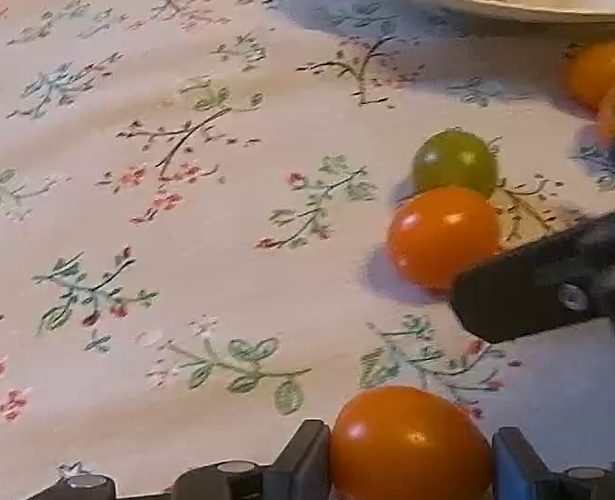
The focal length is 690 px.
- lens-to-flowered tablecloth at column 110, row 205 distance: 23.7 cm
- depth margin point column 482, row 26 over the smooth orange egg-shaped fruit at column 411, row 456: 17.1 cm
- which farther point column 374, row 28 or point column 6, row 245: point column 374, row 28
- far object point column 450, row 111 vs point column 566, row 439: point column 450, row 111
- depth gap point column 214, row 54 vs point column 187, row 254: 7.3 cm
